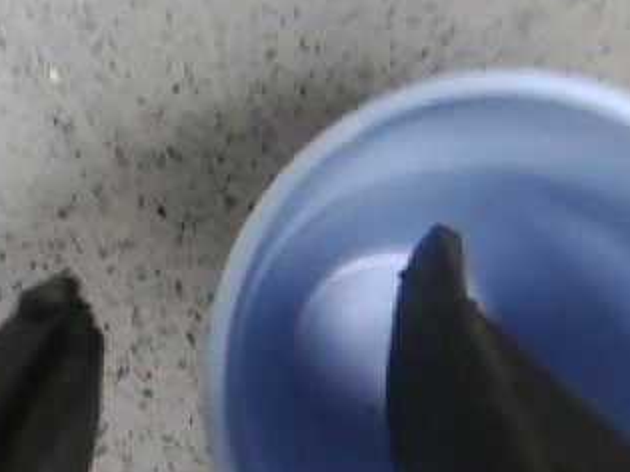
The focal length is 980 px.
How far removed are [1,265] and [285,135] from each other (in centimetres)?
7.4

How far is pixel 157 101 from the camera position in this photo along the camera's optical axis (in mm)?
235

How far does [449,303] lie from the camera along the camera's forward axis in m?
0.114

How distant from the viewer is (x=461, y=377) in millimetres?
106

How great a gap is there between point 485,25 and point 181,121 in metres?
0.078

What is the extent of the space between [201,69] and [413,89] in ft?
0.389

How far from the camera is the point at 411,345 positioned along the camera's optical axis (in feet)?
0.411

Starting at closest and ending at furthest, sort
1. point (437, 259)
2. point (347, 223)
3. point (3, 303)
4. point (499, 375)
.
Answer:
point (499, 375) < point (437, 259) < point (347, 223) < point (3, 303)

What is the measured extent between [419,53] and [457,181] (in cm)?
7.8

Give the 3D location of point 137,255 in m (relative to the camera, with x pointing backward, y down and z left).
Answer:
(-0.231, 0.004, 0.042)

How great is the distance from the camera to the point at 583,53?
24.0cm

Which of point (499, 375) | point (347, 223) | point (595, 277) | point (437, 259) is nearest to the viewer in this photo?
point (499, 375)

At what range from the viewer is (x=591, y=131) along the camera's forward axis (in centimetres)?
13.1

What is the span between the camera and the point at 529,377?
0.326 ft

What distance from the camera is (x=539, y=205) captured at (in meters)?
0.162

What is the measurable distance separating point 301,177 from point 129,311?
0.113 m

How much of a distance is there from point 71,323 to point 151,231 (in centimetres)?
12.2

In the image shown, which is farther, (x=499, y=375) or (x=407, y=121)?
(x=407, y=121)

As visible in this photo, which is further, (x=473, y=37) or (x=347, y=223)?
(x=473, y=37)

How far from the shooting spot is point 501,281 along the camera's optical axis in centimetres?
19.5

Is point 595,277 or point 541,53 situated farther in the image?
point 541,53

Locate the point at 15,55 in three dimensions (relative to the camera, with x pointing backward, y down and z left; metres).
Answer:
(-0.235, -0.044, 0.074)

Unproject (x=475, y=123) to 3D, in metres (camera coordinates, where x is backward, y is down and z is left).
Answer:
(-0.139, -0.016, -0.023)
